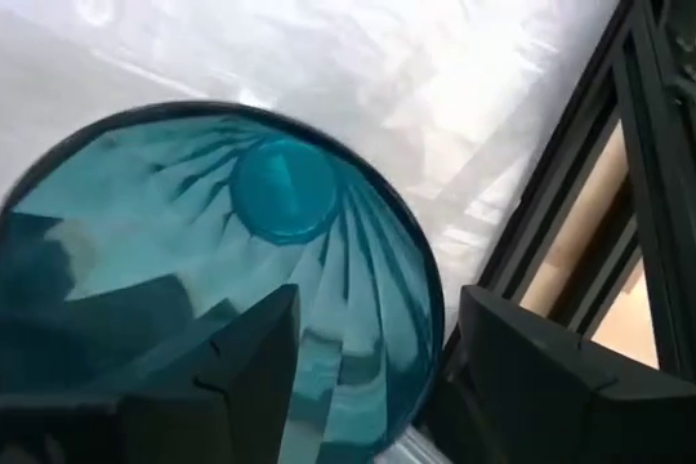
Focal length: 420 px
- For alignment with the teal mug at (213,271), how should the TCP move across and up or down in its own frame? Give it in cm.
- left: 9.2 cm and down: 5.4 cm
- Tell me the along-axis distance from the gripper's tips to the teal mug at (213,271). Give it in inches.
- 5.1 in
